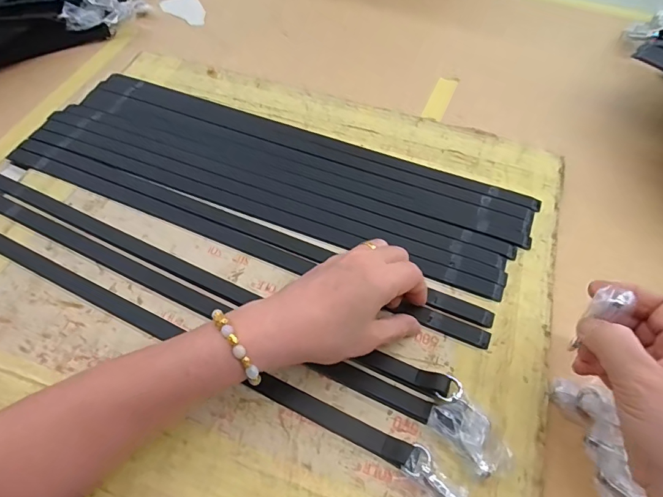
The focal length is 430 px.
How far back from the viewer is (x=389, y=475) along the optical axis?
302mm

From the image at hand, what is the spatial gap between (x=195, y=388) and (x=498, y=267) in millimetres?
278

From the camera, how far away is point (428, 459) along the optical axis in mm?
303

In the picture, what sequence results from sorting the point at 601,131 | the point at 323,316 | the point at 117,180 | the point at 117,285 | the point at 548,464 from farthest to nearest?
1. the point at 601,131
2. the point at 117,180
3. the point at 117,285
4. the point at 548,464
5. the point at 323,316

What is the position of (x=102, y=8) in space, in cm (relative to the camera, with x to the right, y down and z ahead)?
(-30.8, -32.4, 57.6)

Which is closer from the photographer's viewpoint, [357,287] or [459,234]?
[357,287]

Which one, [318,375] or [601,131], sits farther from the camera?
[601,131]

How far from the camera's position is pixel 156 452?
30.6cm

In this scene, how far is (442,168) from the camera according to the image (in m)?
0.46

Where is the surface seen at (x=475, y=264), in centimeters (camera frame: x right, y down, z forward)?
(13.3, 1.4, 39.4)

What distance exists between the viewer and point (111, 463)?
0.28m

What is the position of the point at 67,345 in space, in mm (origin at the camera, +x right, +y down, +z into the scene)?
(-214, 79, 346)

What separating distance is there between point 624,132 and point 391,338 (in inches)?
16.18

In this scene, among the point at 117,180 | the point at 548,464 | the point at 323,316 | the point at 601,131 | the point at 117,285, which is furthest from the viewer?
the point at 601,131

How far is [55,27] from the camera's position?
1.788 feet

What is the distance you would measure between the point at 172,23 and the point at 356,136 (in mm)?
322

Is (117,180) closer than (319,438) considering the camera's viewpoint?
No

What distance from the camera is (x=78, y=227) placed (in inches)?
16.27

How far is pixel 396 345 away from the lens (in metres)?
0.35

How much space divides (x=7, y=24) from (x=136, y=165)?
28.2 centimetres

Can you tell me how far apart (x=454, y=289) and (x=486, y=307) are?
0.099ft

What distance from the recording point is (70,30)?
551 millimetres

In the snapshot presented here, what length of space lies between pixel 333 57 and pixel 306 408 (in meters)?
0.46
